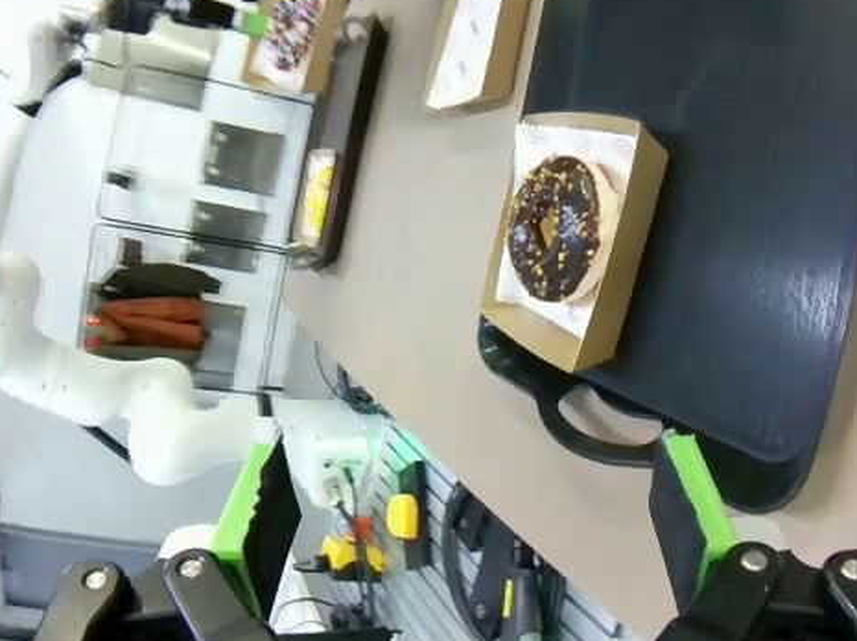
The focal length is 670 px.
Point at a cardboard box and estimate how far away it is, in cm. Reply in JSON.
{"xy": [572, 352], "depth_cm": 37.4}
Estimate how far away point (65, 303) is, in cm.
394.0
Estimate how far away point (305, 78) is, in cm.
59.1
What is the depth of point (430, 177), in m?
0.69
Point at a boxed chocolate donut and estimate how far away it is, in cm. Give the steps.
Location: (588, 170)
Opposite edges: (547, 359), (599, 114)
Apparent size = √((599 - 547)² + (359 - 114)²) = 250 px
Physical size ≈ 15.2 cm
Distance = focal length × physical size / apparent size = 670 × 15.2 / 250 = 40.7 cm
